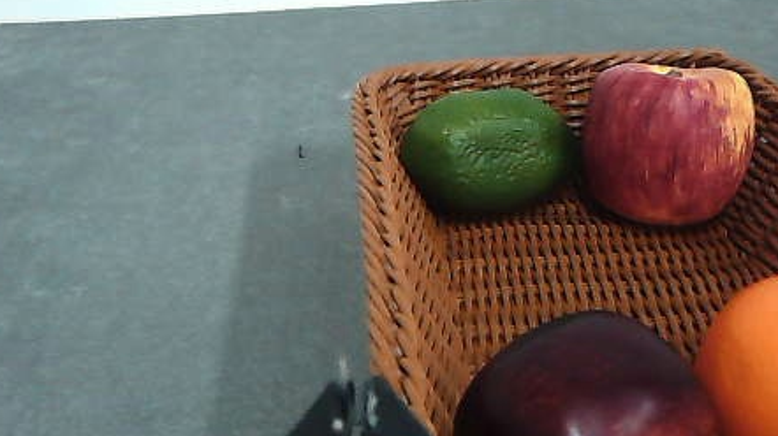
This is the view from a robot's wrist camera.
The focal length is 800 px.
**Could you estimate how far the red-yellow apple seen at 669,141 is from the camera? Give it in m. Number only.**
0.330

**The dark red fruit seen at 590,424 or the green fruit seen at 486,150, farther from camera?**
green fruit

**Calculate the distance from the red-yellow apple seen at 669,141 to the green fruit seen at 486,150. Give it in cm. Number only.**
7.5

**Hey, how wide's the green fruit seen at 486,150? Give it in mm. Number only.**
73

